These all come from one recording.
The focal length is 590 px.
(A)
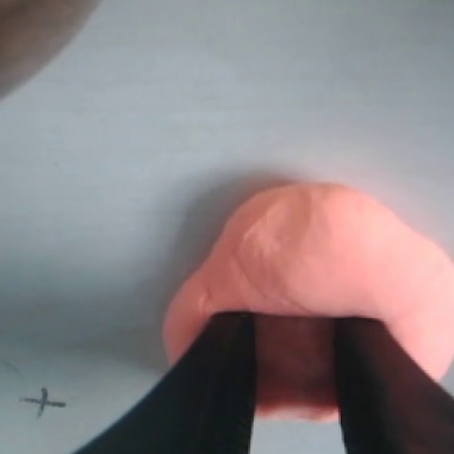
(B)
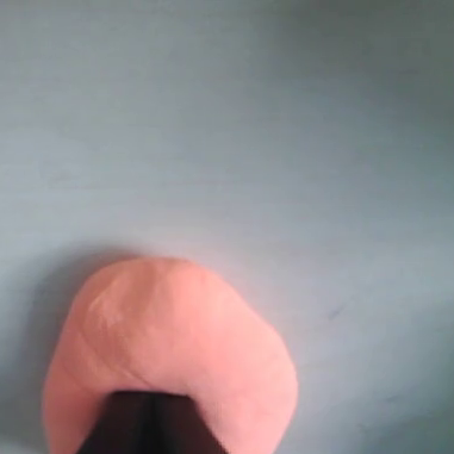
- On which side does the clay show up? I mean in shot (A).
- Right
